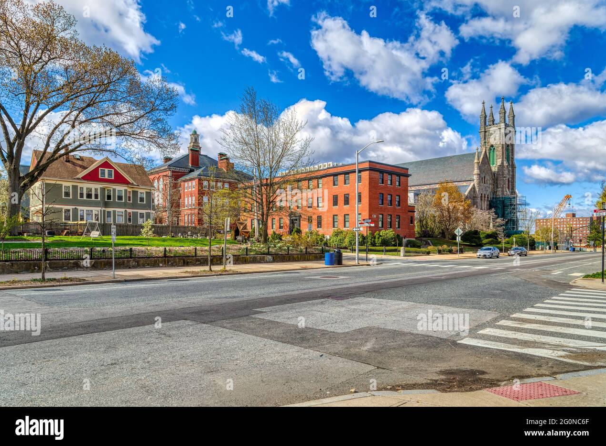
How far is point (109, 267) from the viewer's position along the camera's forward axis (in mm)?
22410

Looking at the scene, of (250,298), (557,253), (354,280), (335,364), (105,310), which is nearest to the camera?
(335,364)

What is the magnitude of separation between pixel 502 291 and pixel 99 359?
14.5m

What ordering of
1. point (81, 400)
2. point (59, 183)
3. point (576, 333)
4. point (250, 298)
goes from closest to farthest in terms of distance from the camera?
point (81, 400)
point (576, 333)
point (250, 298)
point (59, 183)

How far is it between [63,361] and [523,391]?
6.53m

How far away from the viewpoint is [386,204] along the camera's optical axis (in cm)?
5845

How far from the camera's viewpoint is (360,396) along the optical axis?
4.75 m

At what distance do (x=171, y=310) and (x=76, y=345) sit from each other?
3656 millimetres

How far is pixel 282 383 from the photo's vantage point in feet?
17.4

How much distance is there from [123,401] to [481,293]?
1377 cm

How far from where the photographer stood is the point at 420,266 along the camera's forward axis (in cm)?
3093

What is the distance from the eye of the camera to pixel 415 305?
12014 mm

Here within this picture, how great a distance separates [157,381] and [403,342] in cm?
453

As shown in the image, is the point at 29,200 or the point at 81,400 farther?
the point at 29,200

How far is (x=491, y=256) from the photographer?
5052 cm

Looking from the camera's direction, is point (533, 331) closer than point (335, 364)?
No

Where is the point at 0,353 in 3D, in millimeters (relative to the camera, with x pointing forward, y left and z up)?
(6562, 4986, -2144)

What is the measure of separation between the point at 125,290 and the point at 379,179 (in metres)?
46.7

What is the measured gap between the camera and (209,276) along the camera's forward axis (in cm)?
2130

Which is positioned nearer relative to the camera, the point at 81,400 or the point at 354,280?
the point at 81,400

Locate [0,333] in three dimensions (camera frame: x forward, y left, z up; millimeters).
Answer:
(7869, 5989, -2183)

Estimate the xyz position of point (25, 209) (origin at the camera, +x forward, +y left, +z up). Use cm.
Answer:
(4595, 3215, 161)
